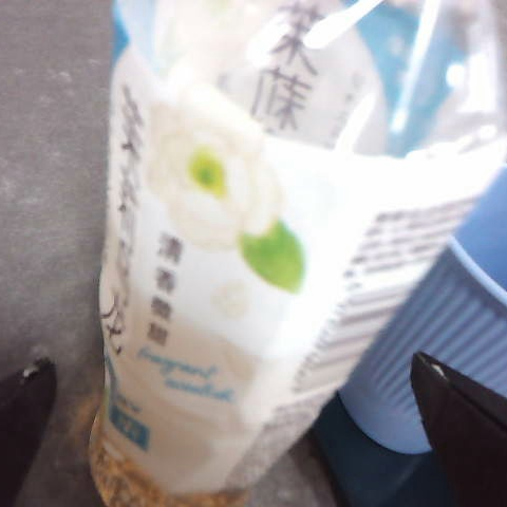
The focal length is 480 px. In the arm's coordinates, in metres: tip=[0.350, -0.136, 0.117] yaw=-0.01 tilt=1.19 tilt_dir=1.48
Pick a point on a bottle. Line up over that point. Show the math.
Bottle: pixel (238, 264)
Going straight down, the gripper lands at: (193, 503)
Error right in the image ≈ -0.011 m (measured parallel to the ground, though from here the point appears right of the landing spot)
Error up in the image ≈ -0.020 m (measured parallel to the ground, though from here the point appears above the landing spot)
Image right, in the arm's axes = (cos(yaw), sin(yaw)) = (cos(-0.01), sin(-0.01)) = (1.000, -0.010)
Image up, in the arm's axes = (-sin(yaw), cos(yaw)) = (0.010, 1.000)
Move = error right × image right + error up × image up = -0.011 × (1.000, -0.010) + (-0.020) × (0.010, 1.000) = (-0.011, -0.020) m
New position = tip + move = (0.350, -0.136) + (-0.011, -0.020) = (0.339, -0.156) m
Length of the move = √((-0.011)² + (-0.020)²) = 0.023 m
Lined up to begin with (within 0.02 m)? 0.023 ≥ 0.02, so no
